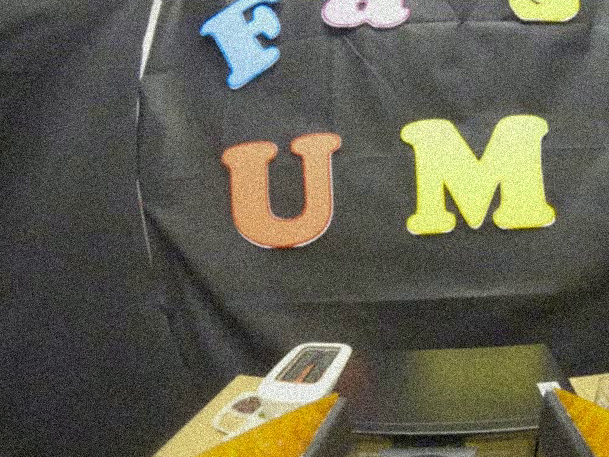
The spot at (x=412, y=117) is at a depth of 89.5 cm.
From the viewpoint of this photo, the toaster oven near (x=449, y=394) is 43.3 cm away.
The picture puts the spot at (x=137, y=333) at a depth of 117.8 cm.
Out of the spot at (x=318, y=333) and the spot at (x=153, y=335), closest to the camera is the spot at (x=318, y=333).
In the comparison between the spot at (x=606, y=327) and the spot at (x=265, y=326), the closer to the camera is the spot at (x=606, y=327).
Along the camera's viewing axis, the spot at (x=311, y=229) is 99.9 cm out.
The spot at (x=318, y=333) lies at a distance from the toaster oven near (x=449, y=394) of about 59.9 cm.
